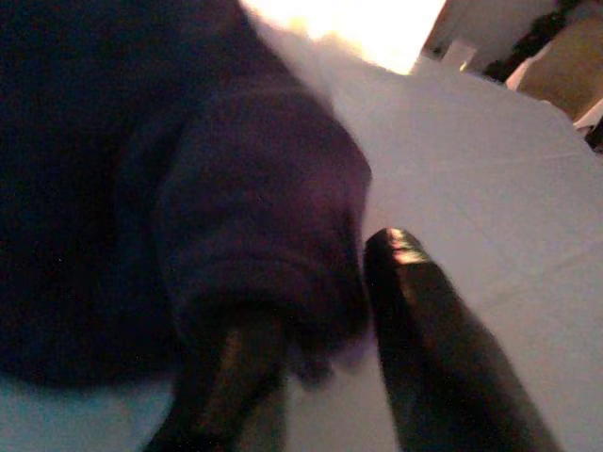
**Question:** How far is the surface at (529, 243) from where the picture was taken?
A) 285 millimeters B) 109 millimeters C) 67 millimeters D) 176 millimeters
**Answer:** A) 285 millimeters

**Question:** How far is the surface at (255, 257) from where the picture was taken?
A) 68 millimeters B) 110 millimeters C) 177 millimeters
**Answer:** A) 68 millimeters

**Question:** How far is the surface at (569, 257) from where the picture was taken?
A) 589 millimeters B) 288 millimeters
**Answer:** B) 288 millimeters

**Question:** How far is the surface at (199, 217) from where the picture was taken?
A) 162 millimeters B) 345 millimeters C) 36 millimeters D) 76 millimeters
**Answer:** D) 76 millimeters

